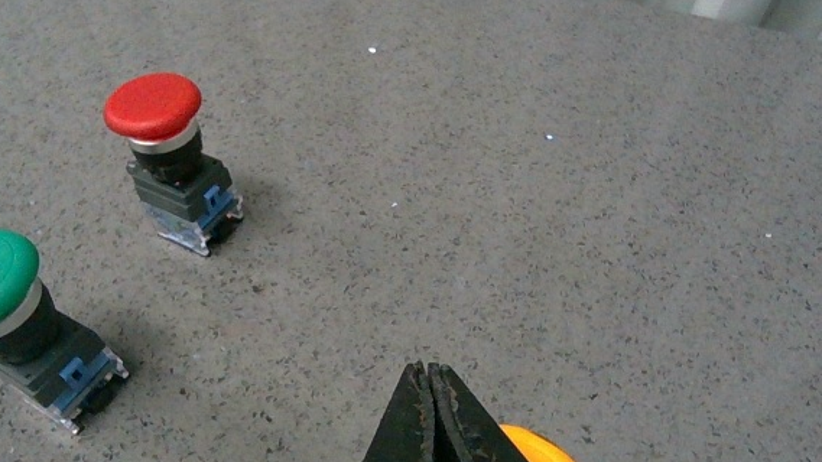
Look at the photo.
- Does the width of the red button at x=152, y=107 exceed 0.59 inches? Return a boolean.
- True
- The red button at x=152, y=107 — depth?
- 220 millimetres.
